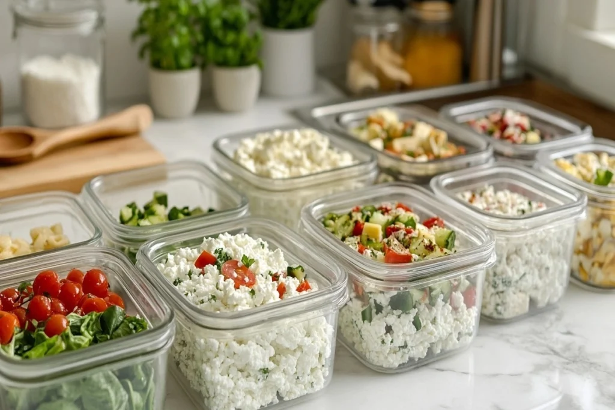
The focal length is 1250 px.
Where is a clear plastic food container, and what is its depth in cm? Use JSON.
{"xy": [406, 290], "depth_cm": 99.9}
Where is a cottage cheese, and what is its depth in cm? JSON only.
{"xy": [407, 327], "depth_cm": 100.3}
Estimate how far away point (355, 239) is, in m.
1.065
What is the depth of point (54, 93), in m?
1.380
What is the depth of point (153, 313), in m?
0.943
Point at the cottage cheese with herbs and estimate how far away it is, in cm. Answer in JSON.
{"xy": [522, 257], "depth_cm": 108.1}
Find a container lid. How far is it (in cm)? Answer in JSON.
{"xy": [265, 311], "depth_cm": 93.6}
